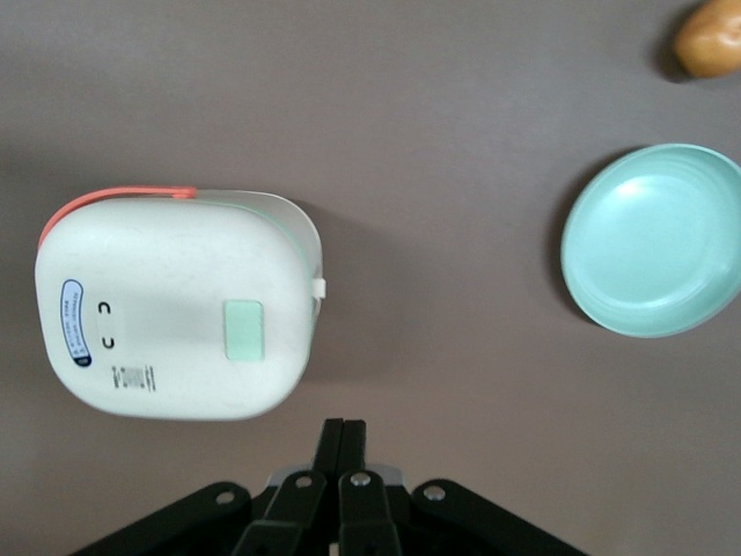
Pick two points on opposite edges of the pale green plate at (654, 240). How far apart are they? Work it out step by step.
Physical size: about 20.0 cm
Edges: (650, 147), (650, 337)
Apparent size = 337 - 147 = 190 px
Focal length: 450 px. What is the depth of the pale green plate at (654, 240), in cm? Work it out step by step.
Distance = focal length * physical size / apparent size = 450 * 20.0 / 190 = 47.4 cm
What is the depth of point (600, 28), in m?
0.418
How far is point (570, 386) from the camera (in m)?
0.517
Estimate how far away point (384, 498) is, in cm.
10.0
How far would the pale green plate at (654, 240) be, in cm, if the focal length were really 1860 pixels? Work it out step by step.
Distance = focal length * physical size / apparent size = 1860 * 20.0 / 190 = 195.8 cm
